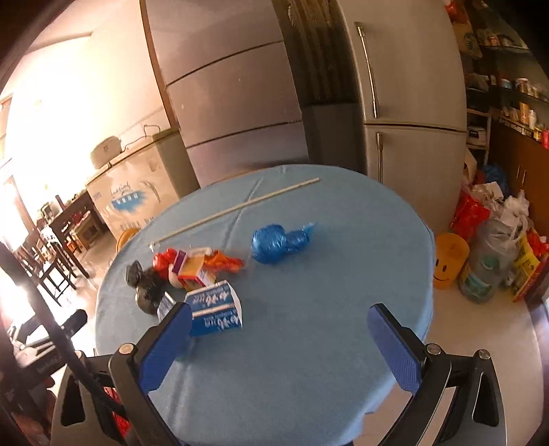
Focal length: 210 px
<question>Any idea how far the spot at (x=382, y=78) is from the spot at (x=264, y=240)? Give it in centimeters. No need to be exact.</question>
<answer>72</answer>
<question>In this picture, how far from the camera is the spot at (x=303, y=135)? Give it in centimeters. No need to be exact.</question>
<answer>73</answer>
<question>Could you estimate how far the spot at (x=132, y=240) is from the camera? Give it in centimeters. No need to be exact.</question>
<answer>62</answer>
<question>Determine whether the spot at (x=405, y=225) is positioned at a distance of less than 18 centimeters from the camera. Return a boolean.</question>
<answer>false</answer>
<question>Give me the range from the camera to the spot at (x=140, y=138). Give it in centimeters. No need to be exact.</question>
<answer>150</answer>
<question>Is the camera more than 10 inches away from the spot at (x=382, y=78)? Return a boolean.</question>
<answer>true</answer>
